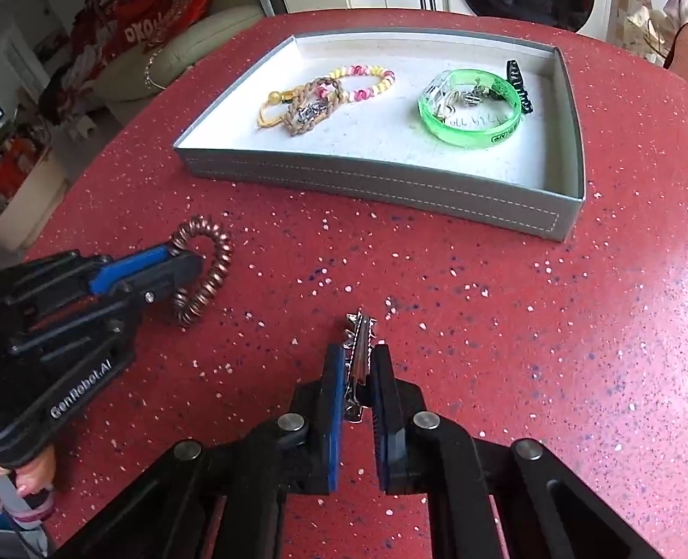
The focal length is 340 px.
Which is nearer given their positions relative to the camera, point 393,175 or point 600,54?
point 393,175

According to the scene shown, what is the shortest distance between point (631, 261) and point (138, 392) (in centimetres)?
31.1

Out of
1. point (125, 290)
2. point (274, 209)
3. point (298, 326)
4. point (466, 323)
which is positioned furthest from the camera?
point (274, 209)

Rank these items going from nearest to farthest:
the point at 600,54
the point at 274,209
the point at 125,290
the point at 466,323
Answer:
the point at 125,290
the point at 466,323
the point at 274,209
the point at 600,54

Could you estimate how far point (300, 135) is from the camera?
0.817 feet

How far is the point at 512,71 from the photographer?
0.636 feet

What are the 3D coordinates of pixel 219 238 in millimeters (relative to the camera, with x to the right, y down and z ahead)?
(-66, -21, 169)

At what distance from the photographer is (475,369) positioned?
0.468 ft

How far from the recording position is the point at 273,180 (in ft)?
0.733

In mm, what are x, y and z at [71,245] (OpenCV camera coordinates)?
(-306, -36, 285)

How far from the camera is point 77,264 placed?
143 mm

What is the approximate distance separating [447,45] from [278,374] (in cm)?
32.0

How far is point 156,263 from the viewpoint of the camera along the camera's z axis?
15.4cm

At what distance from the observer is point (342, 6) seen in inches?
33.45

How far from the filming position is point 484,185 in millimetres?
150

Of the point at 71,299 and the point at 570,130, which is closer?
the point at 71,299

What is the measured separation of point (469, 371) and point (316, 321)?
81 mm

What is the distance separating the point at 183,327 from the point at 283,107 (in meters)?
0.213

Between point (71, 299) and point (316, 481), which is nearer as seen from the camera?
point (316, 481)

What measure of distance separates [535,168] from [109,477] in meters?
0.344

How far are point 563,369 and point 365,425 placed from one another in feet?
0.318

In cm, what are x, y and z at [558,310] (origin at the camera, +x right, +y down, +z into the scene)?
(10.8, 1.6, 14.4)

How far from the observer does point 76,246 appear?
27.9 cm
